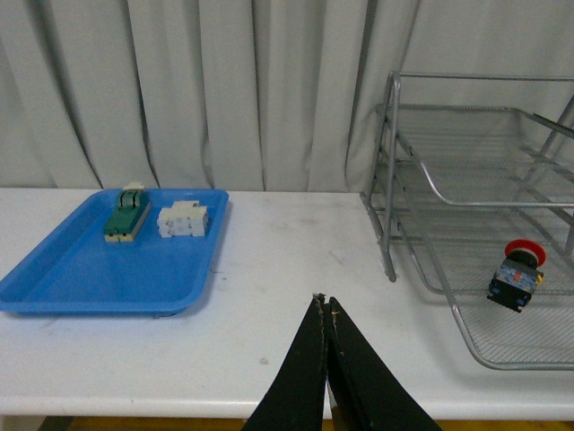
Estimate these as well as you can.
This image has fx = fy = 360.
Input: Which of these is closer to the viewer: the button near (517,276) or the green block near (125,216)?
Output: button
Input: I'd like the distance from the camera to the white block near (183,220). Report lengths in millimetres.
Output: 597
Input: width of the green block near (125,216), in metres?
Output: 0.054
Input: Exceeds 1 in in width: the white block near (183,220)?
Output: Yes.
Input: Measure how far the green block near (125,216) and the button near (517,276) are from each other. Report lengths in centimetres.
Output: 56.8
